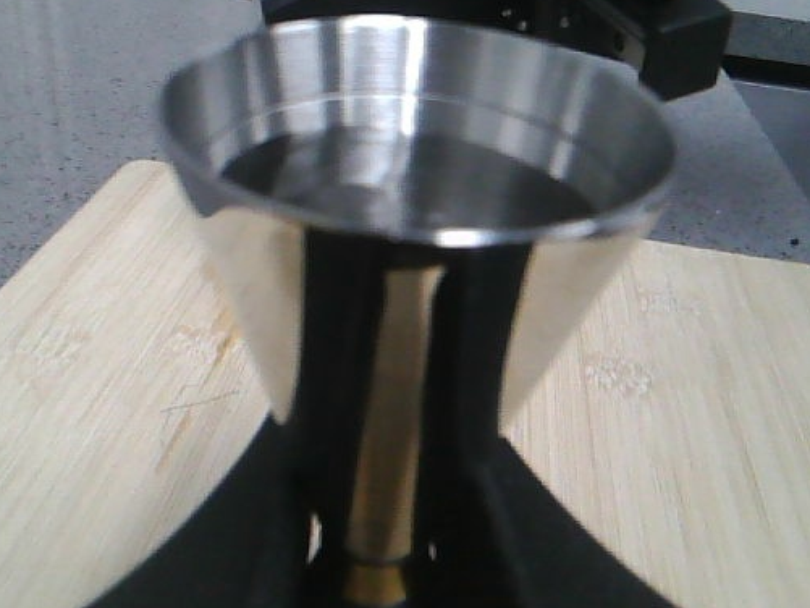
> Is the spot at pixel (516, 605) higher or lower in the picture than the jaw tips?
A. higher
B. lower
B
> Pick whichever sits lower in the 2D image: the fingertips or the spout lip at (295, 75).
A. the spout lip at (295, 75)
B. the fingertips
B
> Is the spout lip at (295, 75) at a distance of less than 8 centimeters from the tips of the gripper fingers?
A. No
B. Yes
B
